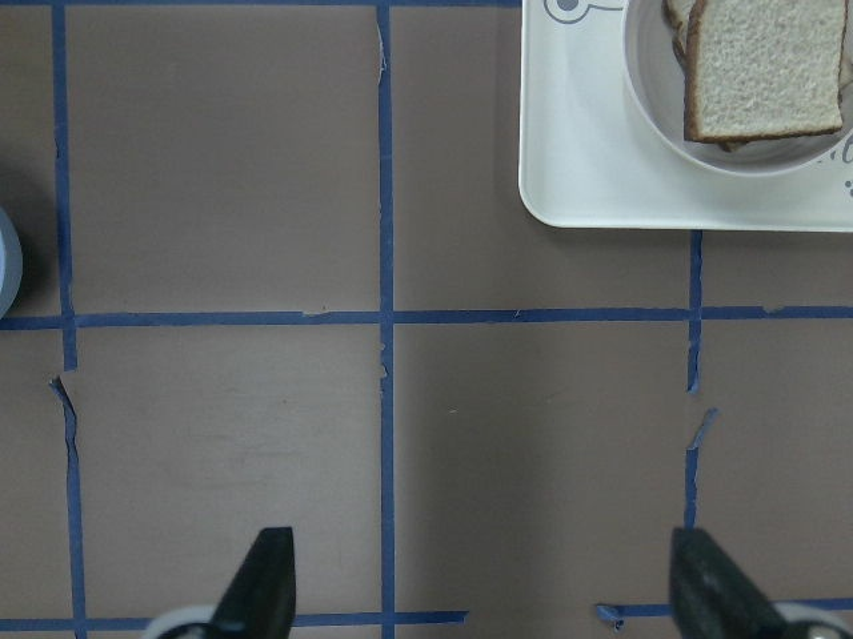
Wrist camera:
How far is the bread at pixel <761, 65> from the tool's pointing line, up or down, in the wrist camera image? Answer in cm. Reply in plain English.
Answer: In the end effector frame, the vertical misalignment between the approach axis and the bread at pixel <761, 65> is 20.9 centimetres up.
L/R offset to the bread at pixel <761, 65> from the tips? Answer in cm. Reply in plain English.
Answer: The lateral shift required before the jaws line up with the bread at pixel <761, 65> is 22.4 centimetres to the right.
